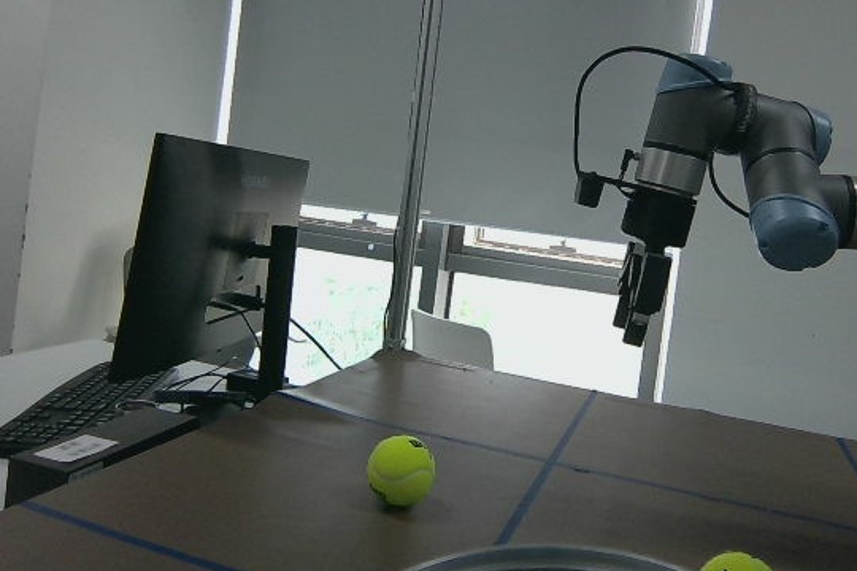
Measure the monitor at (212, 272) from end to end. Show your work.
True size ≈ 32.0 cm
Opposite edges: (197, 359), (236, 146)
Apparent size = √((236 − 197)² + (359 − 146)²) = 217 px
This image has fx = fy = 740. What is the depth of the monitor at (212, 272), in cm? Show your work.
Distance = focal length × true size ÷ apparent size = 740 × 32.0 ÷ 217 = 109.1 cm
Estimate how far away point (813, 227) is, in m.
0.68
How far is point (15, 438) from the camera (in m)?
0.99
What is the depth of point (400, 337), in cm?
140.3
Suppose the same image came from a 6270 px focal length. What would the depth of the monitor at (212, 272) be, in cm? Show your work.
Distance = focal length × true size ÷ apparent size = 6270 × 32.0 ÷ 217 = 924.6 cm
